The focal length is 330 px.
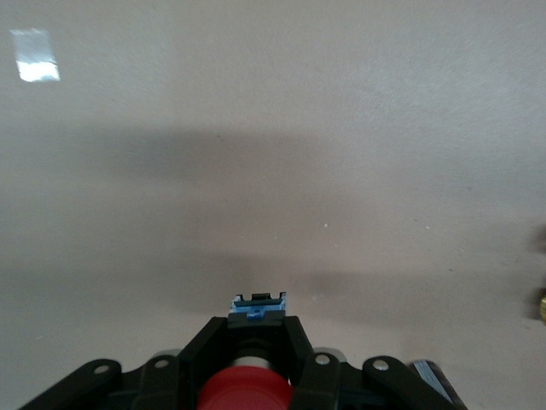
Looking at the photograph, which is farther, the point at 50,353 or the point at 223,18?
the point at 50,353

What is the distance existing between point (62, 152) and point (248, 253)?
146 millimetres

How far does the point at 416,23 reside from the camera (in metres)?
0.191

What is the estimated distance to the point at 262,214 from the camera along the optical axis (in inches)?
8.96

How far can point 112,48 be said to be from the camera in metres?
0.205

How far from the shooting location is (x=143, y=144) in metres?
0.220

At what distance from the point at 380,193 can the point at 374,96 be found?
6.1 cm

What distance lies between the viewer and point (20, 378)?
0.280m

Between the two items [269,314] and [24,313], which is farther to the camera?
[24,313]

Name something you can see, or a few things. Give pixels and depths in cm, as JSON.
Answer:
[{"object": "round glossy red button", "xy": [246, 388], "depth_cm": 11.3}]

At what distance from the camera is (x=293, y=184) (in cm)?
22.1

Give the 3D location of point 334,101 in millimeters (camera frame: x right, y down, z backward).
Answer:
(37, -67, -205)

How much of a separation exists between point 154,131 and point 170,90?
2.8cm

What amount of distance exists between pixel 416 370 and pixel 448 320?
0.143 feet

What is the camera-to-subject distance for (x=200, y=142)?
0.713ft

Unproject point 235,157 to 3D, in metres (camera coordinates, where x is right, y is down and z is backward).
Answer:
(-0.027, -0.034, -0.218)

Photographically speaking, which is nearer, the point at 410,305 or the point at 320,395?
the point at 320,395

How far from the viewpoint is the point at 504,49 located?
191 mm
